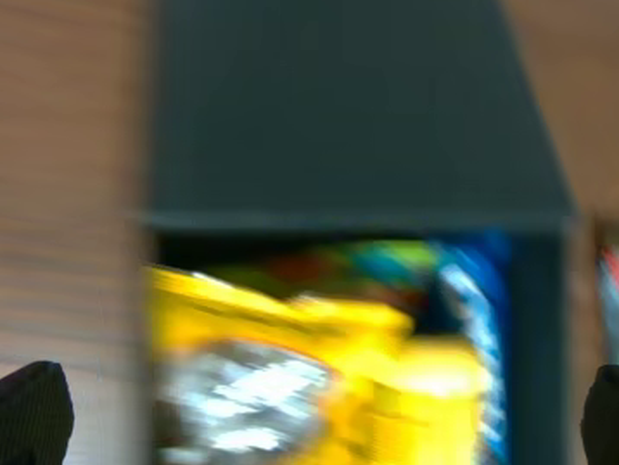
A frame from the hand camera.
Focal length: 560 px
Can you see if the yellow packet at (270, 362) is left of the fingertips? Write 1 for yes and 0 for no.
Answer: 1
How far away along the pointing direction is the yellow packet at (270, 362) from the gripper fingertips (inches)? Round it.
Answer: 5 inches.
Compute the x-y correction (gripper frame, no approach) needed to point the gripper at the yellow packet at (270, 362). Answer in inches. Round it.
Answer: Left 1 inch / down 4 inches.
